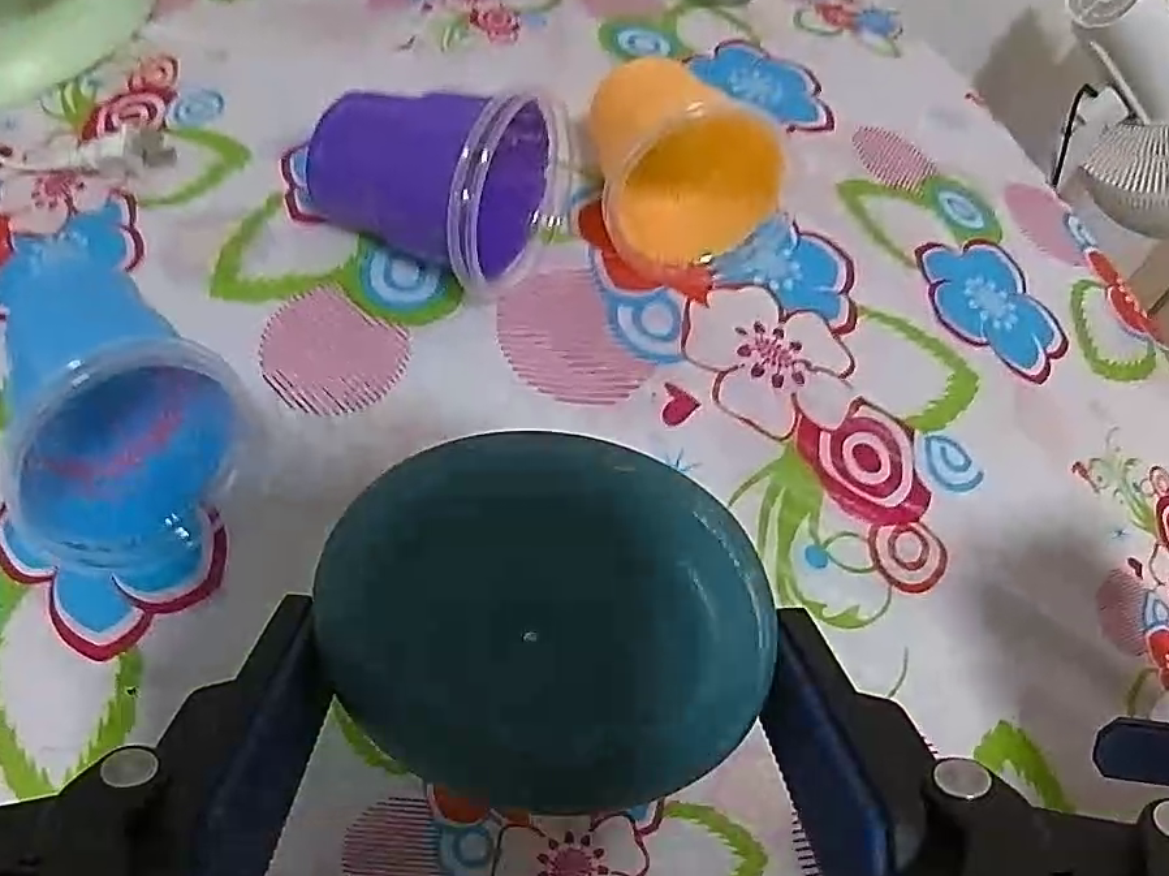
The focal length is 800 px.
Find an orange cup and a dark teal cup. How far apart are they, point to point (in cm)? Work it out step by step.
Orange cup: pixel (682, 162), depth: about 32.5 cm
Dark teal cup: pixel (542, 617), depth: about 9.7 cm
Gap across the image: about 14.3 cm
Depth gap = 32.5 - 9.7 = 22.8 cm
Straight-line distance = sqrt(gap across the image^2 + depth gap^2) = sqrt(14.3^2 + 22.8^2) = 26.9 cm
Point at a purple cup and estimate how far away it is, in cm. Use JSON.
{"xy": [441, 181], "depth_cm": 24.5}
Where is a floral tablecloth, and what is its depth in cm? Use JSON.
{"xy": [988, 539], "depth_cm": 25.5}
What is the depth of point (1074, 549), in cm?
25.6
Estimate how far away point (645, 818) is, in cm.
19.7
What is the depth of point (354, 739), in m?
0.202
